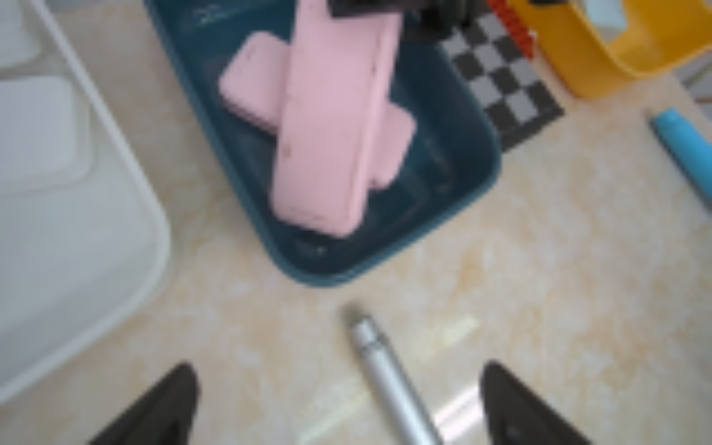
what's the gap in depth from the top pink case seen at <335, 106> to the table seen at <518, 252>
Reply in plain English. About 0.125 m.
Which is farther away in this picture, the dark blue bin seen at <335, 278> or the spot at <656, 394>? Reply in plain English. Probably the spot at <656, 394>.
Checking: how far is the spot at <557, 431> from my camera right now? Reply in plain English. Its depth is about 0.070 m.
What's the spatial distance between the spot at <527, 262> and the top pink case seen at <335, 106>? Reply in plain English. Approximately 0.280 m.
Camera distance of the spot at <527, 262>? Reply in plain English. I'd estimate 0.358 m.
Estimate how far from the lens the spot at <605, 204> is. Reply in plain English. 0.407 m or so.
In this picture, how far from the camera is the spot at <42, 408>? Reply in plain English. I'd estimate 0.222 m.
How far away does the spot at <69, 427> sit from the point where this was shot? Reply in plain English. About 0.224 m from the camera.
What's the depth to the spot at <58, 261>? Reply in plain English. About 0.243 m.
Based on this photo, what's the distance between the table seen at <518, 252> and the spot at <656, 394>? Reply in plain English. I'd say 0.207 m.
